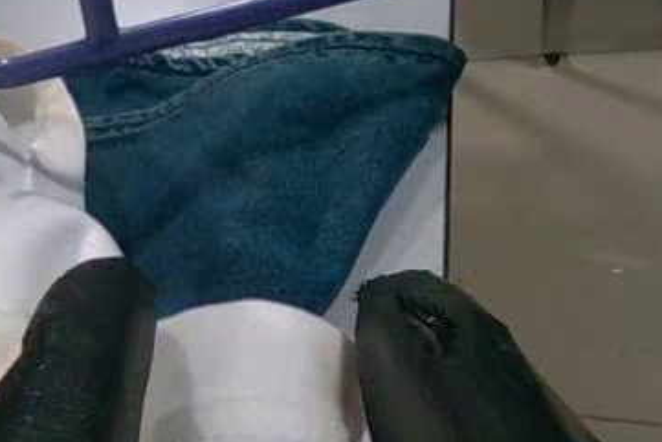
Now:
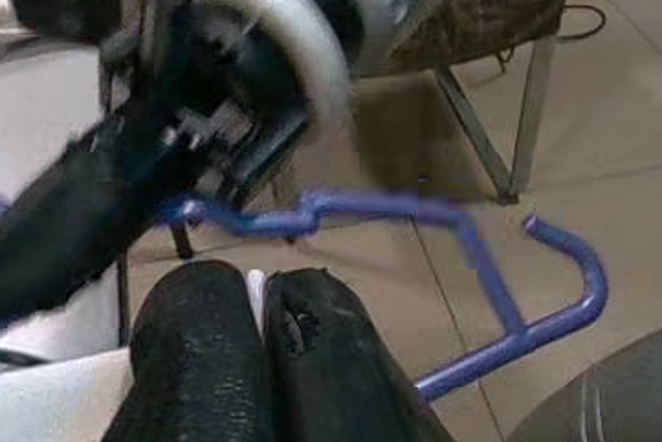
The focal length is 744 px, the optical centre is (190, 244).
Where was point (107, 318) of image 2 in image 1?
[439, 14]
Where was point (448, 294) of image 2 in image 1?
out of view
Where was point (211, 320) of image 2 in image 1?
on the gripper
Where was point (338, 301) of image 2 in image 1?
on the gripper
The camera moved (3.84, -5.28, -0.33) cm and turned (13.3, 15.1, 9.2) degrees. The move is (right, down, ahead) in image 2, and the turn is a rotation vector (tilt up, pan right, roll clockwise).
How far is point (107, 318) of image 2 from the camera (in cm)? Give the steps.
In image 1: (439, 14)
Lens distortion: small
With the camera's turn undone = (439, 14) rotated by (-13.3, -15.1, -9.2) degrees = (205, 181)
Parallax in y = 181 - 318 = -137 px
Pixels from centre = 181 - 244 = -63 px
Depth = (focal length * move down - pixels from centre * move ahead) / parallax = (744 * (-5.28) - (-63) * (-0.33)) / (-137) = (-3928.32 - 20.79) / (-137) = -3949.11 / (-137) = 28.8 cm
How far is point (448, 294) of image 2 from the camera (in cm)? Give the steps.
In image 1: out of view, so can't triangulate
Depth by eye: about 109.6 cm
